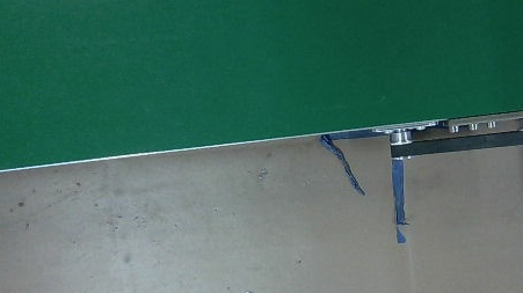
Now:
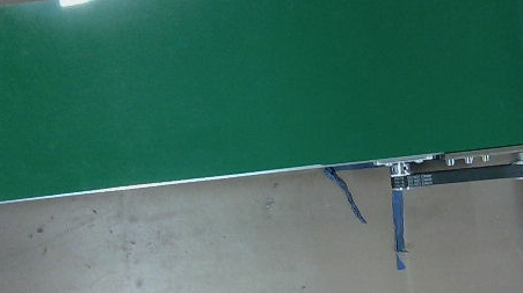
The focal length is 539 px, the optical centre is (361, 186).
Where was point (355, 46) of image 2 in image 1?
[353, 4]
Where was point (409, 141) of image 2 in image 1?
[412, 107]
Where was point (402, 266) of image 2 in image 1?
[403, 239]
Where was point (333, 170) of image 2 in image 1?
[329, 139]
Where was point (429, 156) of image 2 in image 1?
[432, 123]
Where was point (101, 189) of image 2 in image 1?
[83, 158]
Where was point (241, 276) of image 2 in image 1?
[235, 250]
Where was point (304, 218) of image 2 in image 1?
[300, 189]
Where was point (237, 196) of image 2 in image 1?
[228, 166]
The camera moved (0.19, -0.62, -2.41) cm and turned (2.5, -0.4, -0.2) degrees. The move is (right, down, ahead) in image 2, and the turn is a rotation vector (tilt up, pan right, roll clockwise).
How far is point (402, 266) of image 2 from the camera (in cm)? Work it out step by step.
Match in image 1: (403, 239)
Lens distortion: small
Without the rotation = (403, 239) rotated by (-2.5, 0.4, 0.2) degrees = (407, 263)
Disparity in x = 407 - 402 = 5 px, too small to triangulate
Depth ≈ 50.2 cm
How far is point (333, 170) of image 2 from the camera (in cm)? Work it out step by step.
Match in image 1: (329, 139)
Lens distortion: small
Without the rotation = (329, 139) rotated by (-2.5, 0.4, 0.2) degrees = (333, 163)
Disparity in y = 163 - 170 = -7 px, too small to triangulate
Depth ≈ 49.4 cm
